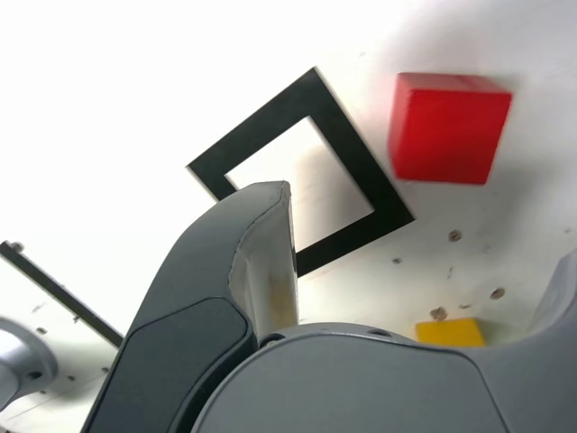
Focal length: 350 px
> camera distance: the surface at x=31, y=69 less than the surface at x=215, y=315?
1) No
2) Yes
1
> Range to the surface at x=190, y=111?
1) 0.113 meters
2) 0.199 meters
2
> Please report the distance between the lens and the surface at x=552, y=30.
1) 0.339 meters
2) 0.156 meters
2
